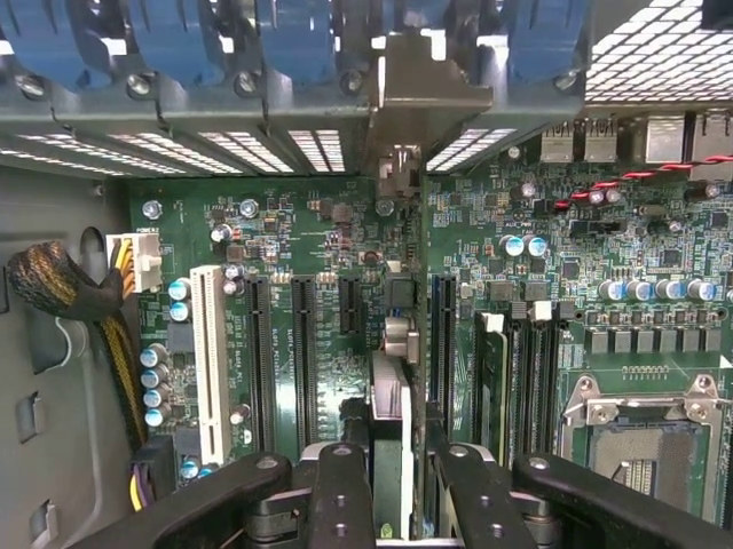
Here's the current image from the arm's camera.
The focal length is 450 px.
**What distance is the gpu at (x=389, y=389) from the camera at?
(A) 135 mm (B) 68 mm**
(A) 135 mm

**Estimate how far the blue slot clips at (x=285, y=36) lies from the green motherboard at (x=331, y=228) in the physical scene.
(A) 249 mm (B) 127 mm**
(B) 127 mm

**In this image, which is closer: the green motherboard at (x=331, y=228) or the blue slot clips at (x=285, y=36)?
(A) the blue slot clips (B) the green motherboard**
(A) the blue slot clips

**Quick one: depth of pixel (x=148, y=100)?
(A) 378 mm (B) 180 mm (C) 41 mm (D) 86 mm**
(D) 86 mm

**How far does pixel (x=607, y=510) lie from the point of view of this shot?
(A) 86 mm (B) 48 mm**
(A) 86 mm

**Pixel (x=371, y=16) — depth?
(A) 139 mm (B) 46 mm (C) 80 mm (D) 27 mm**
(C) 80 mm

